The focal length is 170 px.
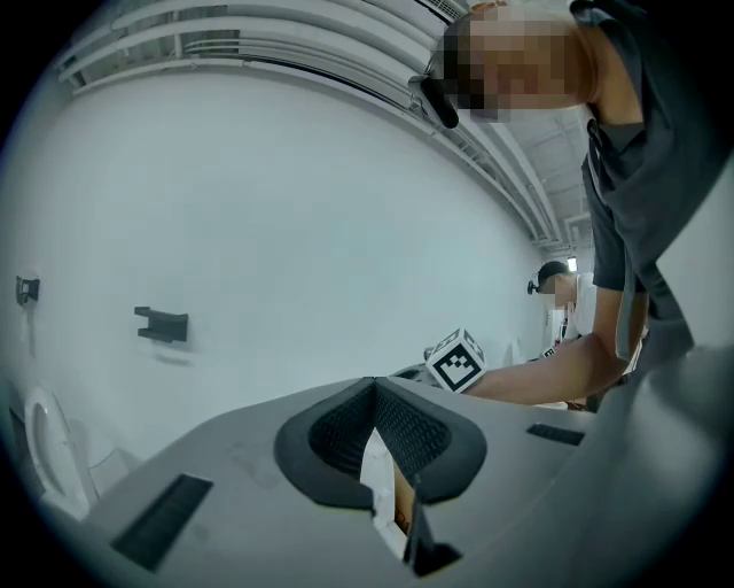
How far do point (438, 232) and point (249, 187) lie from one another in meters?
0.986

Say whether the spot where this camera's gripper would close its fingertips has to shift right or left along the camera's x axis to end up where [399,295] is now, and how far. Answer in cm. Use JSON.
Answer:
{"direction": "right", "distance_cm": 13.5}

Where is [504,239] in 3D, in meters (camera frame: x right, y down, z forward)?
(1.377, -0.542, 1.468)

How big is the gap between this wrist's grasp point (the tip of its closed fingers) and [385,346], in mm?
665

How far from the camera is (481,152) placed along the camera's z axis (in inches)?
42.80

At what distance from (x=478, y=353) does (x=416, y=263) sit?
68.9cm

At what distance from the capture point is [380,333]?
0.737 metres

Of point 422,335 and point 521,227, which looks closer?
point 422,335

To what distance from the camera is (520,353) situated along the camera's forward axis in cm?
131.6

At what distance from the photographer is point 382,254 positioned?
775 mm

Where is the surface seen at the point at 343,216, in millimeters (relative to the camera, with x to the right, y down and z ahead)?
(-110, -325, 701)

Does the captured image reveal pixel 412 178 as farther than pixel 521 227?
No

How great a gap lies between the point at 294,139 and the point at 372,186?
43.8 cm

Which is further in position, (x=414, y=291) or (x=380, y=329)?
(x=414, y=291)

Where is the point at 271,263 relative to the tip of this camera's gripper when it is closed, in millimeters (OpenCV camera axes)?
(-353, -155, 449)

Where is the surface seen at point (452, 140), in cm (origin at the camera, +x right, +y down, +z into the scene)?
(70.6, -128.8, 110.3)

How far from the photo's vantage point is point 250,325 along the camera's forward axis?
0.515 meters

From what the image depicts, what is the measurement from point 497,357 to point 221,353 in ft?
5.812

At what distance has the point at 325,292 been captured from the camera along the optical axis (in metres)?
0.644

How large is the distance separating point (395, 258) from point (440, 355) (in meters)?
0.624

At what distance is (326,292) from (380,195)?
21.72 inches

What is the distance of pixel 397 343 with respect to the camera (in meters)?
0.774

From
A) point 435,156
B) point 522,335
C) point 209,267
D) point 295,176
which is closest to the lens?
point 209,267

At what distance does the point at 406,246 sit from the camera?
2.776 ft

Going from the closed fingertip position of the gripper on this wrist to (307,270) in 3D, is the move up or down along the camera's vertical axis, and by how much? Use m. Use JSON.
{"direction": "up", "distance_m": 0.135}

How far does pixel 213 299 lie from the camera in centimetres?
46.1

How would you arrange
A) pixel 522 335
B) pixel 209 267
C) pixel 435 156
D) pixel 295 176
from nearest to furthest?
1. pixel 209 267
2. pixel 295 176
3. pixel 435 156
4. pixel 522 335
